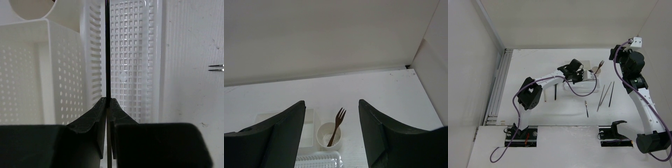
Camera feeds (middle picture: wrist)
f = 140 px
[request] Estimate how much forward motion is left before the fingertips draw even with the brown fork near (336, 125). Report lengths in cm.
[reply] 9.4 cm
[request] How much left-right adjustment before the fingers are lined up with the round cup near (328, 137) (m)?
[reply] 0.022 m to the left
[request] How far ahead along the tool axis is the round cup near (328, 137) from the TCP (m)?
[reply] 0.089 m
